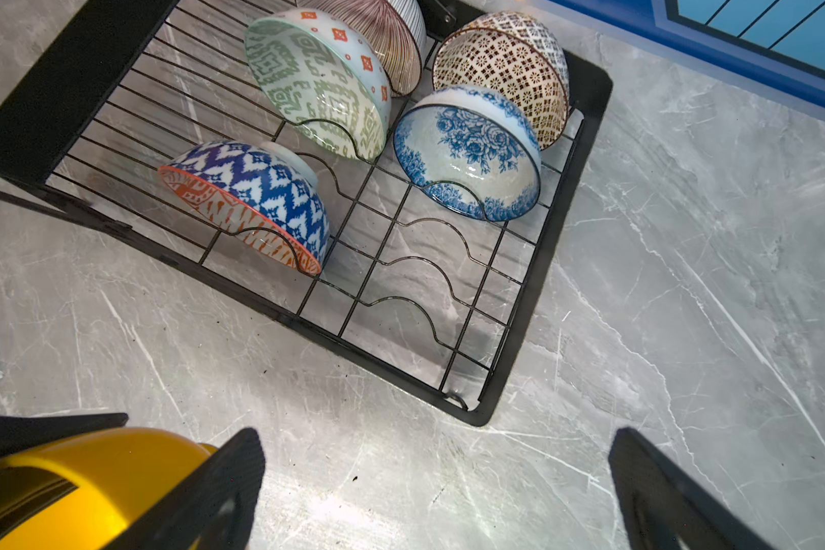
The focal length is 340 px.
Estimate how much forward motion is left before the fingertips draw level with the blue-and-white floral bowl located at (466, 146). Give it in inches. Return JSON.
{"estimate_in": 9.7}
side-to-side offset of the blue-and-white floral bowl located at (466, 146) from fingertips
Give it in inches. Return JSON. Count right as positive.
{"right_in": 1.0}
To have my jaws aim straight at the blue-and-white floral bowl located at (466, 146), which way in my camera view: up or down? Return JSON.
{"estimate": "up"}
